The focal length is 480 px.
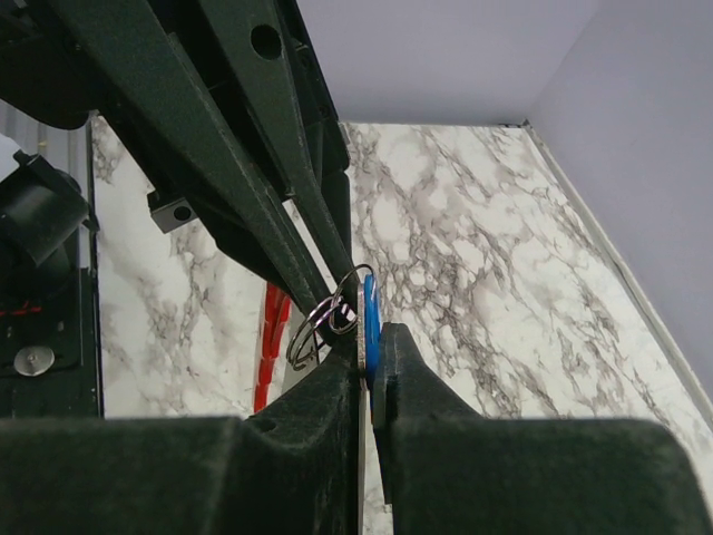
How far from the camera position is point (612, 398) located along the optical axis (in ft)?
1.952

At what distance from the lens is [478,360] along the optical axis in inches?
22.69

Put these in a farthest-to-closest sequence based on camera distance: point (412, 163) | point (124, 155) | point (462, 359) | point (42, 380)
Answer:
point (412, 163) → point (124, 155) → point (462, 359) → point (42, 380)

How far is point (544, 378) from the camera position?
586mm

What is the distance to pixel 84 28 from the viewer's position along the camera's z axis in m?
0.120

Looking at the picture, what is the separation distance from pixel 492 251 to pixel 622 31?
1.349 ft

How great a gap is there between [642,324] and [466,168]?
1.184 feet

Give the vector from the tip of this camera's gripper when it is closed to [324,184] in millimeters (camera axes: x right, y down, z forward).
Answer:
(-18, -50, 30)

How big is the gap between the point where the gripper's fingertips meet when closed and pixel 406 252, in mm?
499

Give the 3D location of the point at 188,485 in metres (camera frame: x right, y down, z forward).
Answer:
(-0.011, 0.014, 0.033)

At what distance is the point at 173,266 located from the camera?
1.802 feet

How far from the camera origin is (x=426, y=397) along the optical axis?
8.7cm

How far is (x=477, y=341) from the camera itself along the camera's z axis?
1.939ft

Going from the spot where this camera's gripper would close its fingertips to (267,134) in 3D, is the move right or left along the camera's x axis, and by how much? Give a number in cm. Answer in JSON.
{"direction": "left", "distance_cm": 3.0}

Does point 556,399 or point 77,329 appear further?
point 556,399

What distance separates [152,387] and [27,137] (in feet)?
1.104

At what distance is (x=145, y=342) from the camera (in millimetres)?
495

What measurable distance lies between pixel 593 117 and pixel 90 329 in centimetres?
79.0

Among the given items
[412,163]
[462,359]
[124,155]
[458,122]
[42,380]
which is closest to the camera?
[42,380]

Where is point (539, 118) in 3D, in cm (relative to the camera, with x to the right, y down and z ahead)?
(35.4, -28.7, 90.2)

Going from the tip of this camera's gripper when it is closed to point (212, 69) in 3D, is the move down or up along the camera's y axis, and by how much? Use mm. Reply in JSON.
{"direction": "up", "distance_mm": 72}

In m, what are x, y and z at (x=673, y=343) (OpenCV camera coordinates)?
(0.476, 0.115, 0.679)

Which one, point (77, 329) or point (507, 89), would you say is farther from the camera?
point (507, 89)

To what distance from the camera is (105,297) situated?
1.677ft

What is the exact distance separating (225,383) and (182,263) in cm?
14.9

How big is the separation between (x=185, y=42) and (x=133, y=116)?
0.024m
